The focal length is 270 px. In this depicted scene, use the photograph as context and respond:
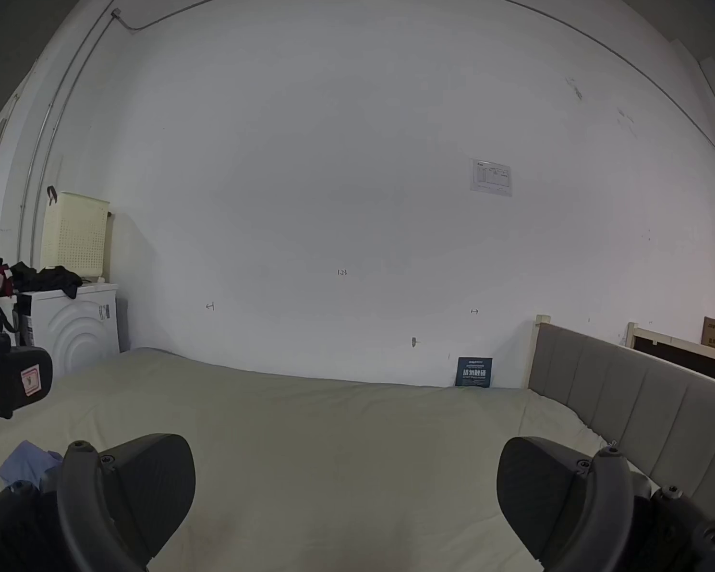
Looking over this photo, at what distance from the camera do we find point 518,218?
113.1 cm

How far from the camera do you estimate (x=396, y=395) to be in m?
0.98

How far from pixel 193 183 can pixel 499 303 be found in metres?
1.61

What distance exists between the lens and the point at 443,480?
0.49 m

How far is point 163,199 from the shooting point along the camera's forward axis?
46.99 inches

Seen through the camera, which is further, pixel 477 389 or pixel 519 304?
pixel 519 304

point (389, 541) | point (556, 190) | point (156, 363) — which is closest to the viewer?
point (389, 541)

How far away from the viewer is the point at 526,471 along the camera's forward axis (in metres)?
0.06

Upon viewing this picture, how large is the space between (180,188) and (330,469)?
4.731ft

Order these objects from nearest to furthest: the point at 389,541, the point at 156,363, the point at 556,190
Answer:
the point at 389,541, the point at 156,363, the point at 556,190

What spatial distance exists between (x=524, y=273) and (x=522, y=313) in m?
0.19

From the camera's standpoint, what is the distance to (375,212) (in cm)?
115.7

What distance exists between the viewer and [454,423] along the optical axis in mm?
760

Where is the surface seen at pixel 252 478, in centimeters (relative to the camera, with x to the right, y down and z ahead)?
(-22.3, 40.7, 45.7)

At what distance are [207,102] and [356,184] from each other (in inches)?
40.15

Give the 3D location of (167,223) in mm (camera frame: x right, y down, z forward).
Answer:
(-995, -348, 1196)

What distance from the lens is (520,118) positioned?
1106 millimetres

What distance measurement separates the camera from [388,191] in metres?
1.15

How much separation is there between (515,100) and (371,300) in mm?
1335

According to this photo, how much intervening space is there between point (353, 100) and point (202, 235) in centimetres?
98.6

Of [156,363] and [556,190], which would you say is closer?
[156,363]

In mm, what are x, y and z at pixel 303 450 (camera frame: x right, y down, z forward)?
(-134, 406, 585)

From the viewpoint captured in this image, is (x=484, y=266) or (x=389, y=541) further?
(x=484, y=266)
